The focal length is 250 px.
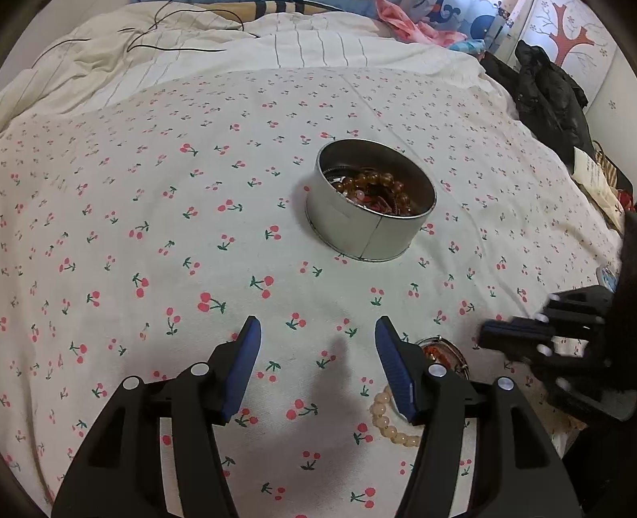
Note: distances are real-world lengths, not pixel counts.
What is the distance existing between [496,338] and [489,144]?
378 millimetres

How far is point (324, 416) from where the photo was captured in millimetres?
125

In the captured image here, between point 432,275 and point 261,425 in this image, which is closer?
point 261,425

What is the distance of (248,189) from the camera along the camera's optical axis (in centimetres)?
19.6

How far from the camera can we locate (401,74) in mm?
401

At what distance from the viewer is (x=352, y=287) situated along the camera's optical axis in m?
0.170

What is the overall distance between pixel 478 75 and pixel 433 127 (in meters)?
0.690

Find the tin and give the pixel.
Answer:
(370,202)

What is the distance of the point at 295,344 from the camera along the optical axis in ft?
0.475

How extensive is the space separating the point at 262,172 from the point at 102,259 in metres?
0.159

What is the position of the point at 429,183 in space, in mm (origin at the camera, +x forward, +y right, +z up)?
(185, 93, 62)

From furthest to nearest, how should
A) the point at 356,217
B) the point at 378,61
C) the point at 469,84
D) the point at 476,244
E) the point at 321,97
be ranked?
the point at 469,84 → the point at 378,61 → the point at 321,97 → the point at 476,244 → the point at 356,217

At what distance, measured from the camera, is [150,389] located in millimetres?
64

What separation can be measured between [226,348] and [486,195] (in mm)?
309

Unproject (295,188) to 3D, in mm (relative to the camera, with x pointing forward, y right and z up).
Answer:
(208, -20, 61)

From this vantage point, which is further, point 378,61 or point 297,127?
point 378,61

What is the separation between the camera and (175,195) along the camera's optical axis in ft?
0.583

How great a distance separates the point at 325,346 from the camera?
147 mm
